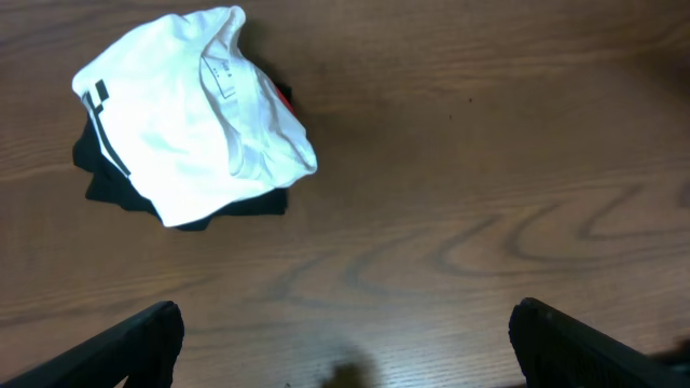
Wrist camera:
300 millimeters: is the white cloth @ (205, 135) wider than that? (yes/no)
no
